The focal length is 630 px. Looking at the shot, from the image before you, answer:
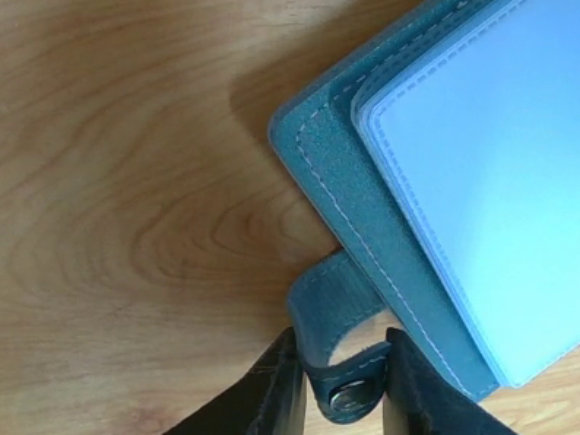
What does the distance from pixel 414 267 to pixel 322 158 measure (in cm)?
3.3

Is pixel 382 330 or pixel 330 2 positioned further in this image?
pixel 382 330

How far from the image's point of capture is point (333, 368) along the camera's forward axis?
0.125m

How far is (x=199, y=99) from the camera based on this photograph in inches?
4.52

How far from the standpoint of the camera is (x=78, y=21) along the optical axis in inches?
4.09

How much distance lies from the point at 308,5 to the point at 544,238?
0.068 metres

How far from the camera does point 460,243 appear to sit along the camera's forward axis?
0.406ft

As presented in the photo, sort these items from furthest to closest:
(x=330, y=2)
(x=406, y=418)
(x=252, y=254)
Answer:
1. (x=252, y=254)
2. (x=330, y=2)
3. (x=406, y=418)

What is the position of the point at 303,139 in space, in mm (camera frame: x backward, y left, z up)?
(-111, -3, 13)

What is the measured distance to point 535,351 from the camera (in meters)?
0.146

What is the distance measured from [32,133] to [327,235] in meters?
0.060

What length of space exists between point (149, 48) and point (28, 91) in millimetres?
20

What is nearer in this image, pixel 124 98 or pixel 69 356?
pixel 124 98

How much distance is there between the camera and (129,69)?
109 millimetres

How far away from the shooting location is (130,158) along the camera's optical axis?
117 millimetres

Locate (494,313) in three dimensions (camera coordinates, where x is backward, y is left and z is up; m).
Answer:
(-0.136, -0.046, -0.021)

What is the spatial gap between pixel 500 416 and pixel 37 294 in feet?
0.456

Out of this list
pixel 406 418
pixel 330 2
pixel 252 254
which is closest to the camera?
pixel 406 418

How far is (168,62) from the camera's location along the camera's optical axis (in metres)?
0.110

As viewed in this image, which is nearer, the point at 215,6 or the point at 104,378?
the point at 215,6

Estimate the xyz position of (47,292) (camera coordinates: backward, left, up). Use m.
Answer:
(-0.127, 0.047, -0.015)

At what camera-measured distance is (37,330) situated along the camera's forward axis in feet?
0.430
